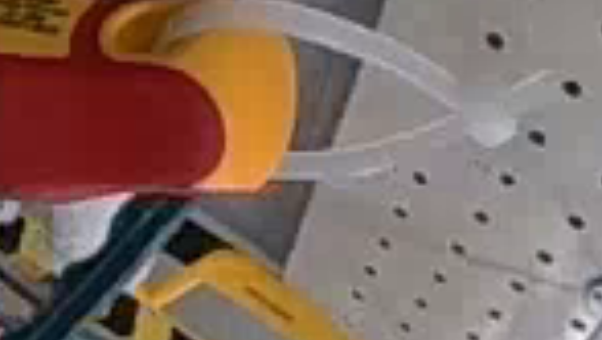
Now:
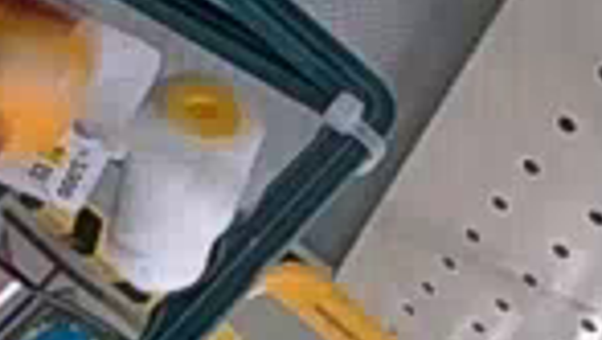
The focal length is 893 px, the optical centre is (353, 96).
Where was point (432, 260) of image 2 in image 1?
[368, 243]
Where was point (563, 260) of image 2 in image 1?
[484, 226]
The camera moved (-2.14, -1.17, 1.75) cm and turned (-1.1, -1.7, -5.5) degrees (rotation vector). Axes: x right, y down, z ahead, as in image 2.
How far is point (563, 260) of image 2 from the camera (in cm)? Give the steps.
Same point in image 1: (484, 226)
Lens distortion: small
Corrected for the turn = (484, 226) rotated by (1.1, 1.7, 5.5) degrees = (498, 222)
Parallax in x = 498 − 563 = -65 px
Pixels from centre = 498 − 353 = 145 px
Depth = (focal length × move right − pixels from centre × move ahead) / parallax = (893 × (-2.14) − 145 × 1.75) / (-65) = (-1911.02 − 253.75) / (-65) = -2164.77 / (-65) = 33.3 cm
